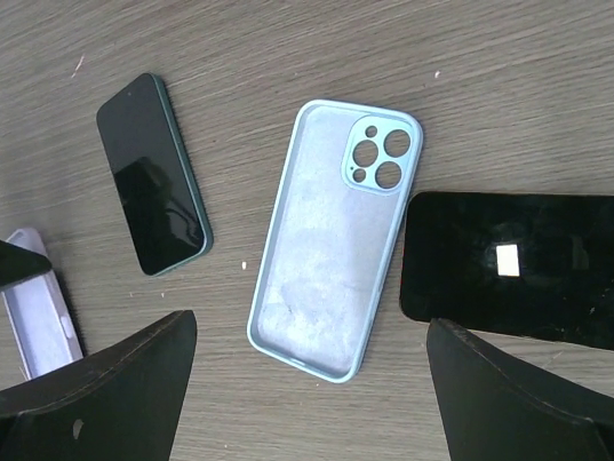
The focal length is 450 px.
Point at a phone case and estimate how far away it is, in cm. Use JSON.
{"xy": [334, 225], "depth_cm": 28.1}
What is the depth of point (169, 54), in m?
0.338
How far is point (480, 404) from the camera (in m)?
0.103
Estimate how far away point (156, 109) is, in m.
0.333
